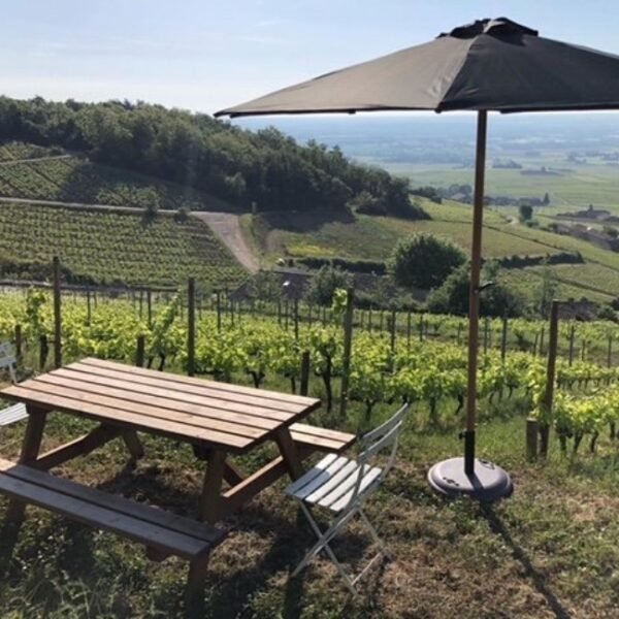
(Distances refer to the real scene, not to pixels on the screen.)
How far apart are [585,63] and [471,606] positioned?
243 centimetres

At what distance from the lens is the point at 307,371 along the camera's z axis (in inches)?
224

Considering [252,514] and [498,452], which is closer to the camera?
[252,514]

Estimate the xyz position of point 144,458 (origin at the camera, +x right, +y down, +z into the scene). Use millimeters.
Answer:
(-1028, 931, 4312)

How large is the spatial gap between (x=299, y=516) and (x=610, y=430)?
5732mm

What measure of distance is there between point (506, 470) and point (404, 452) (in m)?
0.63

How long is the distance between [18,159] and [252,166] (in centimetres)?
2285

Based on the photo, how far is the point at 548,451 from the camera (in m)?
5.18

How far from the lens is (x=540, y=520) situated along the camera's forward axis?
11.6 ft

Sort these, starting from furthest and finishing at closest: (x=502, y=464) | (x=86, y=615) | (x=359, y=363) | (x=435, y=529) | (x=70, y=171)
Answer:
(x=70, y=171)
(x=359, y=363)
(x=502, y=464)
(x=435, y=529)
(x=86, y=615)

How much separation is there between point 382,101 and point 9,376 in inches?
182

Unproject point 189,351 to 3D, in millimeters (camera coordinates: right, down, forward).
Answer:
(-1099, 382, 6312)

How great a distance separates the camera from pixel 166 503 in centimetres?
381

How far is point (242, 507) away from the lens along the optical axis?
3744 mm

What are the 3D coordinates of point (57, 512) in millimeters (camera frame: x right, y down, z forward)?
(-1154, 928, 3160)

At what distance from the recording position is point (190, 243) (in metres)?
56.4

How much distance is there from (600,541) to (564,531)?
170mm

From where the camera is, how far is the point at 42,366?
700cm

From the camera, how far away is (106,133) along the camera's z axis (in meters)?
70.7

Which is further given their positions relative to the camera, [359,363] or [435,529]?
[359,363]

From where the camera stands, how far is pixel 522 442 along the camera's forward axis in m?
5.43

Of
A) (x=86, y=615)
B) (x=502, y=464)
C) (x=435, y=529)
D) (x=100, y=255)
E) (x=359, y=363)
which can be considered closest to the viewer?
(x=86, y=615)

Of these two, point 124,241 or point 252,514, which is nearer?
point 252,514
